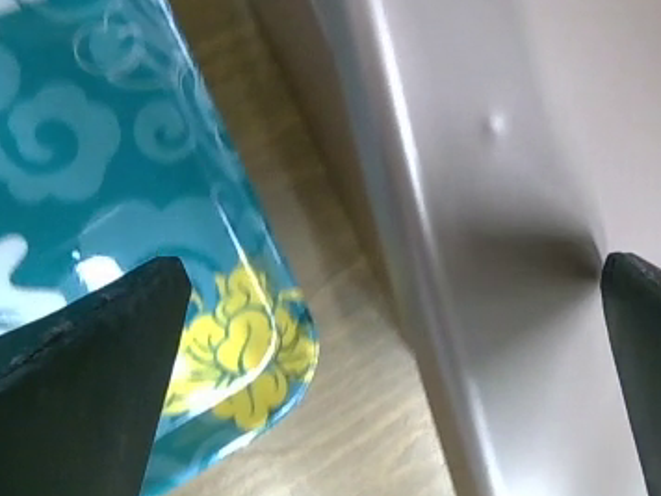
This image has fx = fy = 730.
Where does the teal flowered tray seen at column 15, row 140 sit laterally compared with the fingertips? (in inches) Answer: left 3.4 in
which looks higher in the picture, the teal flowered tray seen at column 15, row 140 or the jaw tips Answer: the teal flowered tray seen at column 15, row 140
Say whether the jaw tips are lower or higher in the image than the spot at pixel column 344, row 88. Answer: lower
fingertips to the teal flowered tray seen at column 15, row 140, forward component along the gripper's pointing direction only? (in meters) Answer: about 0.032 m
